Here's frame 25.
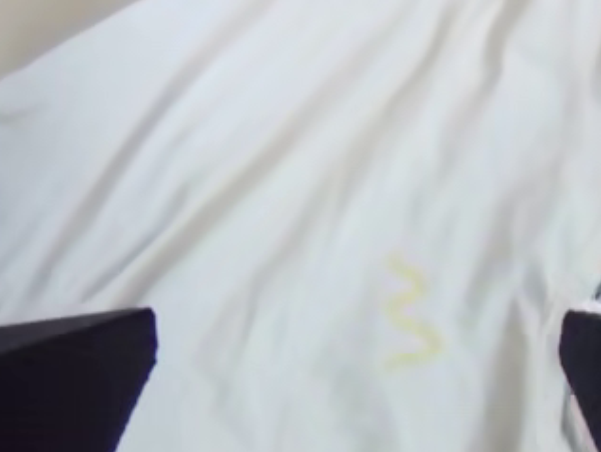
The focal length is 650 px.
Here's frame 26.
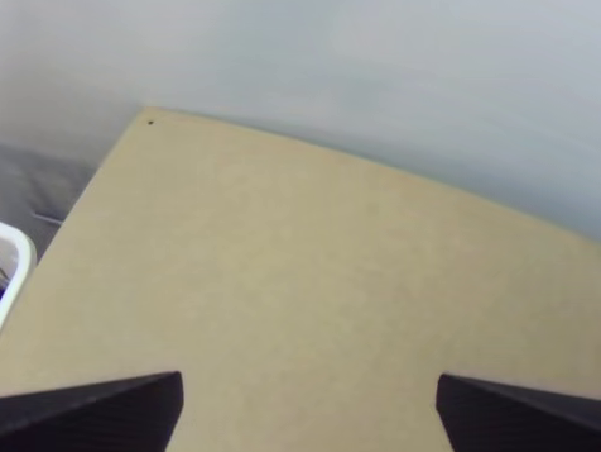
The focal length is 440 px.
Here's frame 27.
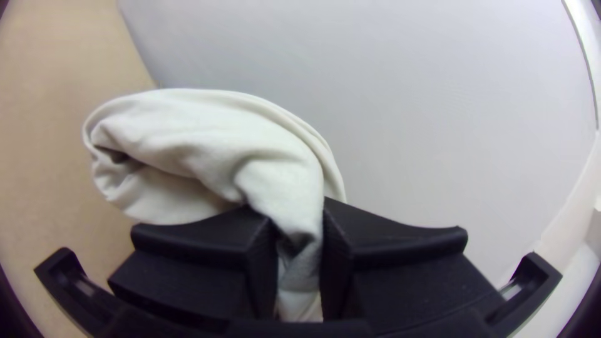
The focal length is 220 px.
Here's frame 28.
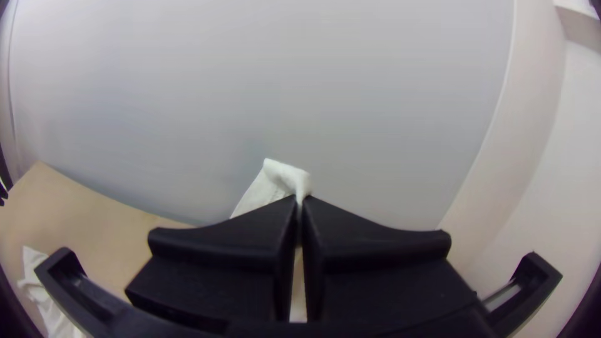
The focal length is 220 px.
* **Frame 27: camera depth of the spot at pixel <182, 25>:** 14.2 inches
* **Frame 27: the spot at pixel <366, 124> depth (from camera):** 14.1 inches
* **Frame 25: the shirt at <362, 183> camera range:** 13.9 inches
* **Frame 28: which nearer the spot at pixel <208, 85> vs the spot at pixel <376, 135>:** The spot at pixel <208, 85>
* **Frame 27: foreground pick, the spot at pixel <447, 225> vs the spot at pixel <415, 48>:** The spot at pixel <415, 48>
